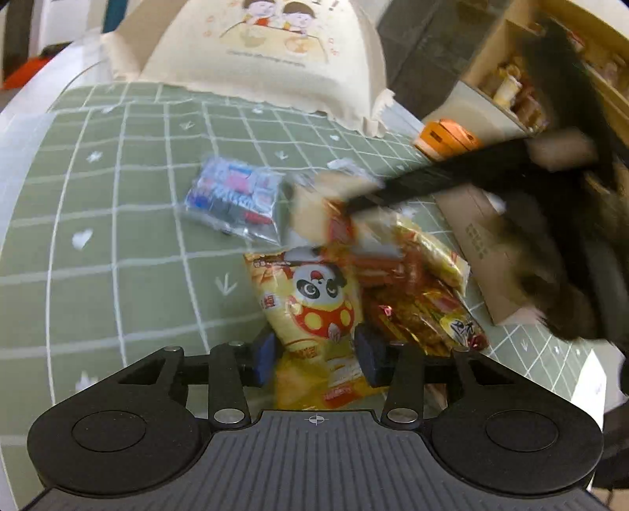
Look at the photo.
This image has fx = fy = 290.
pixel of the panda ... (315, 307)
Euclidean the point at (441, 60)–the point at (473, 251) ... 1.474 meters.
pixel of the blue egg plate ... Not visible.
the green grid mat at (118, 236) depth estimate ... 0.164 meters.
